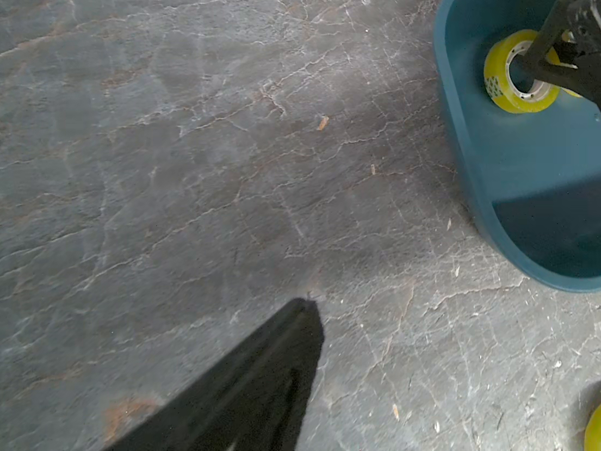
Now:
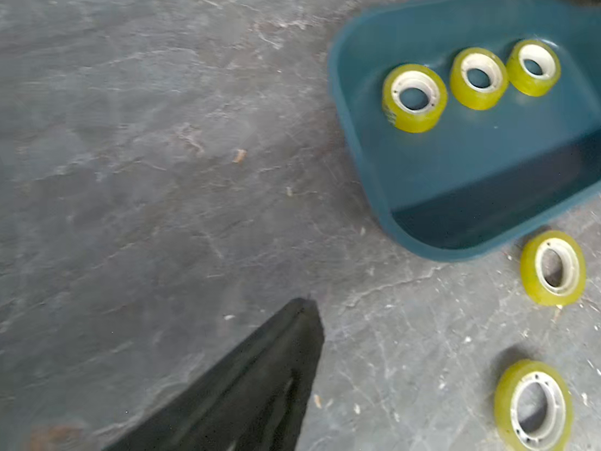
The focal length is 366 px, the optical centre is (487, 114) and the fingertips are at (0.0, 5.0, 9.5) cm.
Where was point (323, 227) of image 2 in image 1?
[407, 214]
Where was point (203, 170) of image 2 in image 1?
[285, 135]
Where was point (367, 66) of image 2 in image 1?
[469, 33]
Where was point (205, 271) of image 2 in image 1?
[285, 249]
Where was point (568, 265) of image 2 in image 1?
out of view
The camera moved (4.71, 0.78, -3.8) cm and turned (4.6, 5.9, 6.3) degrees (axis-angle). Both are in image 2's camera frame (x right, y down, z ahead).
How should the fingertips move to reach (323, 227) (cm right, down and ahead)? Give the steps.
Same point in image 1: (407, 214)
Lens distortion: small
Without the rotation = (407, 214) rotated by (-4.6, -5.9, -6.3) degrees = (378, 260)
Disparity in x = 378 − 323 = 55 px
Pixels from centre = 378 − 487 = -109 px
Depth = (focal length × move right − pixels from centre × move ahead) / disparity = (366 × 4.71 − (-109) × (-3.8)) / 55 = (1723.86 − 414.2) / 55 = 1309.66 / 55 = 23.8 cm
Right of the camera ≈ -10.7 cm
Down from the camera ≈ 6.9 cm
From the fingertips = (right, down, depth) − fingertips = (-10.7, 6.9, 23.8) − (0.0, 5.0, 9.5) = (-10.7, 1.9, 14.3) cm
If I closed now, would that point be between the fingertips? no
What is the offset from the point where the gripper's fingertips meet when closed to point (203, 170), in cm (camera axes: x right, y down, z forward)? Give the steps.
Same point in image 1: (285, 135)
Lens distortion: small
Without the rotation = (285, 135) rotated by (-4.6, -5.9, -6.3) degrees = (236, 193)
Disparity in x = 236 − 203 = 33 px
Pixels from centre = 236 − 487 = -251 px
Depth = (focal length × move right − pixels from centre × move ahead) / disparity = (366 × 4.71 − (-251) × (-3.8)) / 33 = (1723.86 − 953.8) / 33 = 770.06 / 33 = 23.3 cm
Right of the camera ≈ -18.2 cm
Down from the camera ≈ 3.4 cm
From the fingertips = (right, down, depth) − fingertips = (-18.2, 3.4, 23.3) − (0.0, 5.0, 9.5) = (-18.2, -1.6, 13.8) cm
If I closed now, would that point be between the fingertips? no
